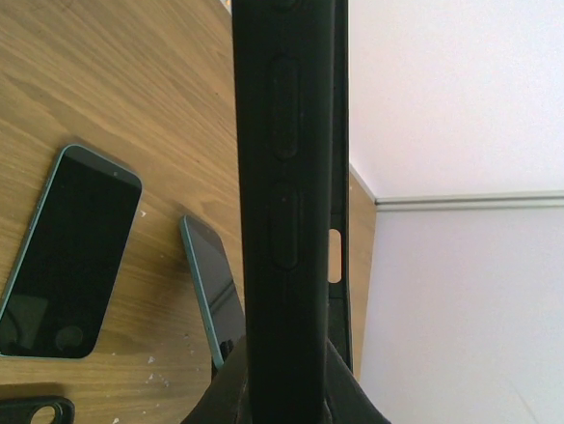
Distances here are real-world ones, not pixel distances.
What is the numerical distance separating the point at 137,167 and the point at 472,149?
0.594m

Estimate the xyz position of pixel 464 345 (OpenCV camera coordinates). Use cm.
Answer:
(37.7, 27.5, 77.0)

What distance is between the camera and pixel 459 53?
1.580ft

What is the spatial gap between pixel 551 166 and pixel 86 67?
29.91 inches

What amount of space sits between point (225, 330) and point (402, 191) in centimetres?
69.7

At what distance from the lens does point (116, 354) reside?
0.301 meters

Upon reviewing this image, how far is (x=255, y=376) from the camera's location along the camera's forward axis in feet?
0.197

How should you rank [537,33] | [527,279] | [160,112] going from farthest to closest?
1. [527,279]
2. [537,33]
3. [160,112]

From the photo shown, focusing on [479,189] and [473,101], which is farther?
[479,189]

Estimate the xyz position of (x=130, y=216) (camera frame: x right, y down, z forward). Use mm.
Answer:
(-123, 4, 307)

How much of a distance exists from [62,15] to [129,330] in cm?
24.6

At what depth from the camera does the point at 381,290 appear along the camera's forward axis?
89.1cm

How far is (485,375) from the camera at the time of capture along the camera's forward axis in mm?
734

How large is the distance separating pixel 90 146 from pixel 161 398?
0.750ft

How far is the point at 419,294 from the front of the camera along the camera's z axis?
84.7 cm

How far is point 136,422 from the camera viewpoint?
1.033ft

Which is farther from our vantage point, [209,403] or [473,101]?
[473,101]

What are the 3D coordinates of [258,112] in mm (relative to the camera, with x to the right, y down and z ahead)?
(-3, -13, 50)

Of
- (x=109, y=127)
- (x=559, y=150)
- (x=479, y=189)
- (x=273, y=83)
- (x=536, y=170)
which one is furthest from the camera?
(x=479, y=189)

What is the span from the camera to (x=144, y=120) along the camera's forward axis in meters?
0.333

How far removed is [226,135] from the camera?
428mm

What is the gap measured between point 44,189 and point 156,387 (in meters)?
0.197

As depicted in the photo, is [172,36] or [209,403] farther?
[172,36]
